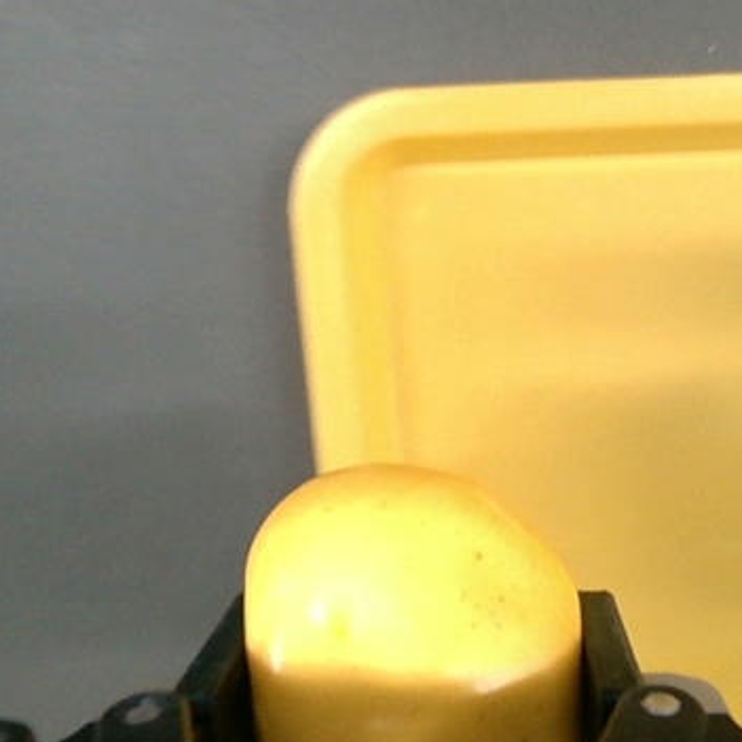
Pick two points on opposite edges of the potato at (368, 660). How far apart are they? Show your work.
Actual span: about 5.5 cm
Edges: (248, 660), (580, 660)
Span in the image = 580 - 248 = 332 px
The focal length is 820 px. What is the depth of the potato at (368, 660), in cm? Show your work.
Distance = focal length * actual span / span in the image = 820 * 5.5 / 332 = 13.6 cm
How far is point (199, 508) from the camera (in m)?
0.318
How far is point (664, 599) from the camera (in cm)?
33.1
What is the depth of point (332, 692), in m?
0.129
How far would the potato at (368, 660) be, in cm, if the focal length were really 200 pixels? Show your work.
Distance = focal length * actual span / span in the image = 200 * 5.5 / 332 = 3.3 cm
